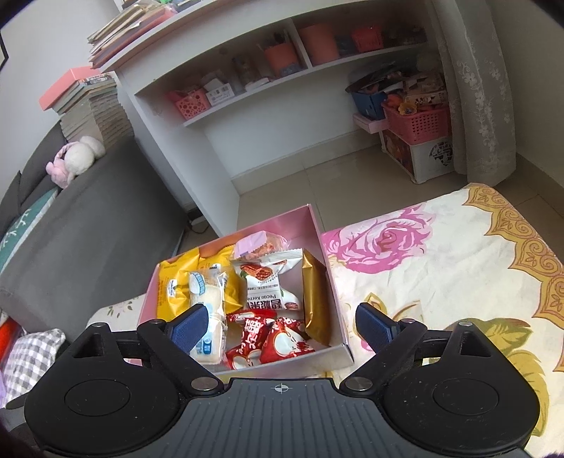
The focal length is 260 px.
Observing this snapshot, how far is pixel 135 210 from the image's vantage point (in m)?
0.797

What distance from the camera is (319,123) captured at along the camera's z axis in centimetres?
102.1

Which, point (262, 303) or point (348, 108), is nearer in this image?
point (262, 303)

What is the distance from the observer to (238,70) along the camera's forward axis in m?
0.786

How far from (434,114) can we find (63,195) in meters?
1.073

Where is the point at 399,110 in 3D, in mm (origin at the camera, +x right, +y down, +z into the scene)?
(338, -385, 636)

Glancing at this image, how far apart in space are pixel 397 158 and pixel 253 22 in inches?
27.95

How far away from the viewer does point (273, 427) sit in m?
0.044

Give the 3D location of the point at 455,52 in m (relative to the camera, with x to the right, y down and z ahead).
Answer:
(0.408, -0.450, 0.391)

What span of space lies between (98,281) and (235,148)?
2.504 ft

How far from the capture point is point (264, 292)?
24.5 cm

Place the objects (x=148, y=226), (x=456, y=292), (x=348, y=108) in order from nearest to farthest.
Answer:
(x=456, y=292) < (x=148, y=226) < (x=348, y=108)

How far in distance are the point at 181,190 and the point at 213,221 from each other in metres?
0.400

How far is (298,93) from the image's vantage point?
3.032ft

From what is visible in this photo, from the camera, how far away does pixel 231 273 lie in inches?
11.41

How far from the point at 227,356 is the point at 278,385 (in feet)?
0.645

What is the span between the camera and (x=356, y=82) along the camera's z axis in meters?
0.838

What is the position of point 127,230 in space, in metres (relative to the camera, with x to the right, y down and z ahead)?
(-0.494, -0.043, 0.736)

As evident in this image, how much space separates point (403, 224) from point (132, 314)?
429 millimetres

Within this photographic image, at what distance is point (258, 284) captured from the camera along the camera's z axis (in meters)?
0.247

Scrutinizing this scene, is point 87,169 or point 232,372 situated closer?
point 232,372

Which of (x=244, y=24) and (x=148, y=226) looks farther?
(x=148, y=226)

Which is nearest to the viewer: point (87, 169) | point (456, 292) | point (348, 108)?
point (456, 292)
